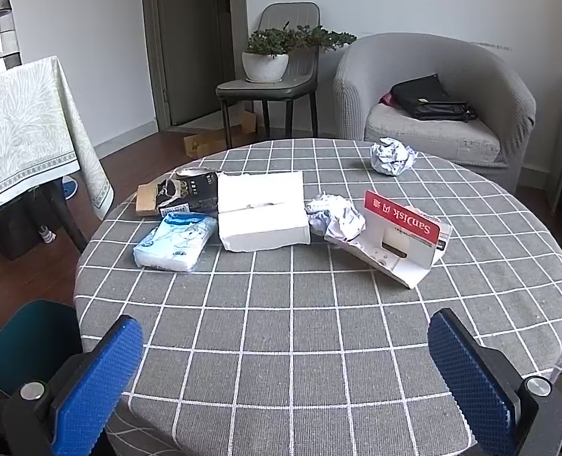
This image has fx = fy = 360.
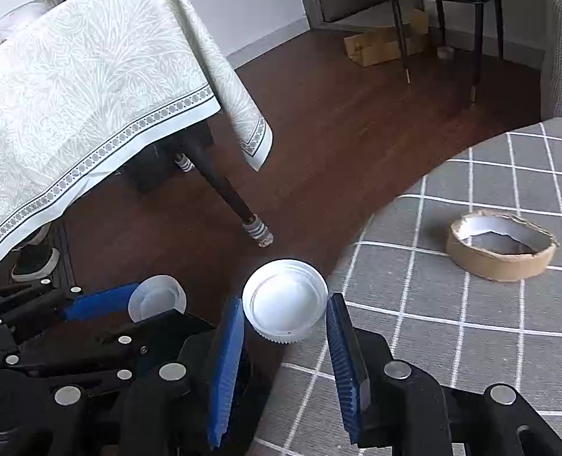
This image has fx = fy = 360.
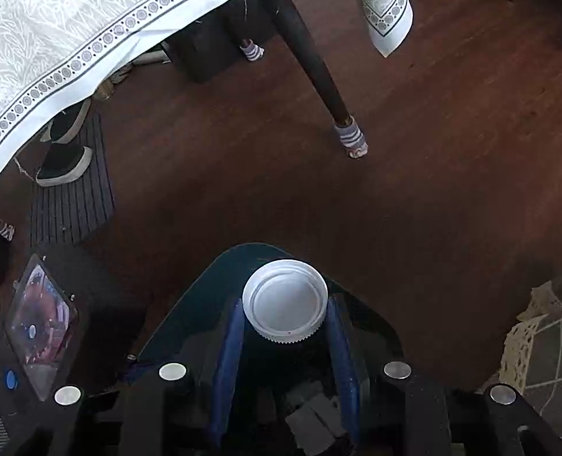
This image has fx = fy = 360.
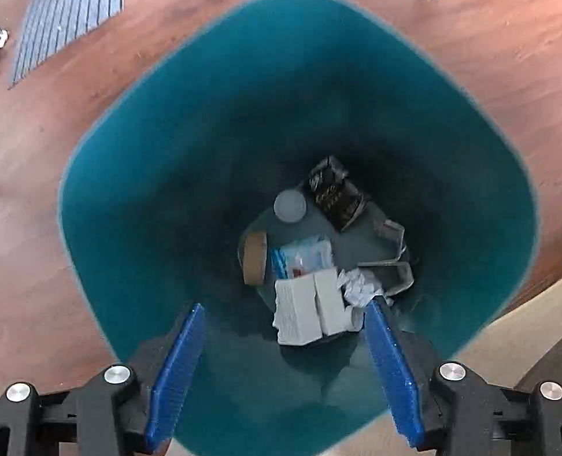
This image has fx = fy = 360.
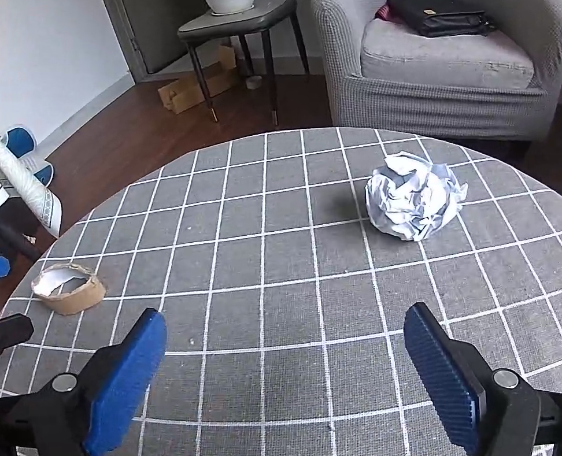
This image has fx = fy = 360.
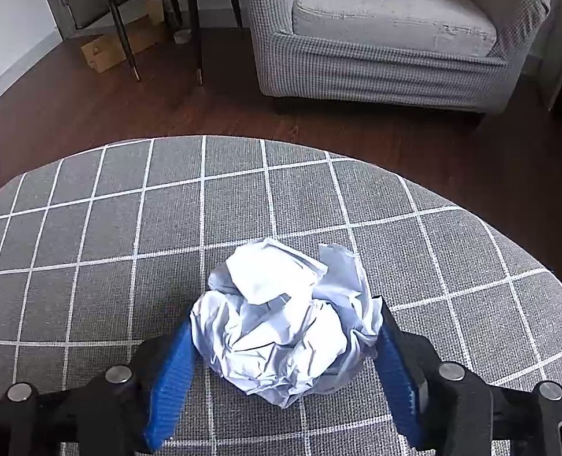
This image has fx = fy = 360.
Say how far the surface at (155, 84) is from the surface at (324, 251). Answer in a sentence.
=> It's about 1.297 metres.
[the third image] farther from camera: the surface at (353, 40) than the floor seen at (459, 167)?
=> Yes
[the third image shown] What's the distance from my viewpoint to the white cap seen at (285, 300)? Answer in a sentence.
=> It's roughly 0.127 metres from the lens.
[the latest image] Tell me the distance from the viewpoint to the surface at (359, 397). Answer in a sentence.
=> That's 0.113 metres.
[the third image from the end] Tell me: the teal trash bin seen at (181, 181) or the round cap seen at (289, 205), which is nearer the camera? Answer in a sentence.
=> That's the teal trash bin.
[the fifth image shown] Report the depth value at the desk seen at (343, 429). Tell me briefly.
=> Approximately 0.142 metres.
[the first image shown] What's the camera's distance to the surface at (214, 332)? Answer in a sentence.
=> I'd say 0.235 metres.
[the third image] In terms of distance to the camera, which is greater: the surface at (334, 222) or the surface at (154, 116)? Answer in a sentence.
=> The more distant is the surface at (154, 116).
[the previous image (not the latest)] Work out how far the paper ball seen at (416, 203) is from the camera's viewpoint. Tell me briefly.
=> 0.185 metres, roughly.
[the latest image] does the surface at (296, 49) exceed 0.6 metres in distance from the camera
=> Yes
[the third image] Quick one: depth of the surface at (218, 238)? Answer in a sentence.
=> Its depth is about 0.731 metres.
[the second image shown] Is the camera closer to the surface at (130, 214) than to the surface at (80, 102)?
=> No
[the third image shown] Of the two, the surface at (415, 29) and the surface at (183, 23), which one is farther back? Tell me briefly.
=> Looks like the surface at (415, 29).
